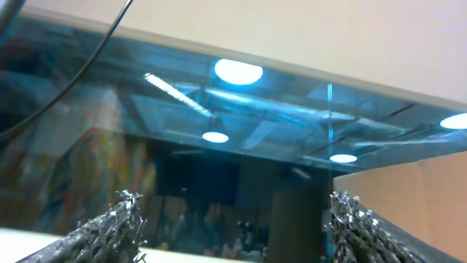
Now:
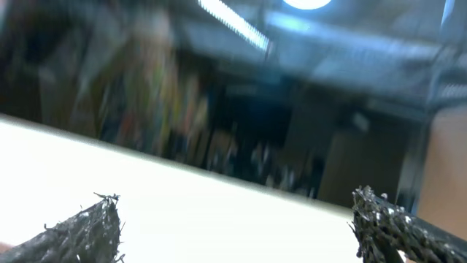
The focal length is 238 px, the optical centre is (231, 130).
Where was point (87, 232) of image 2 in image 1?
on the gripper
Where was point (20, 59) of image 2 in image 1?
out of view
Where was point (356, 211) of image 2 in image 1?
on the gripper
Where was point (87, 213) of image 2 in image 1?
on the gripper
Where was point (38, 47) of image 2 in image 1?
out of view
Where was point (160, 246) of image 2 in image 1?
out of view
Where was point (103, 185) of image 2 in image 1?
out of view
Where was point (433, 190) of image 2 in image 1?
hidden
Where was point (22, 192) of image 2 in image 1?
out of view
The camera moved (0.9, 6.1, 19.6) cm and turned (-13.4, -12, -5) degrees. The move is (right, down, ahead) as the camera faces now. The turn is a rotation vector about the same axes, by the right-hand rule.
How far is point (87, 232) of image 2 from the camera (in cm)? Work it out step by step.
In image 1: it moves with the camera, so can't triangulate
Estimated depth ~ 7.6 cm
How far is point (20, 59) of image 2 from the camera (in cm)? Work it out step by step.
In image 1: out of view, so can't triangulate
Estimated depth ~ 102.0 cm
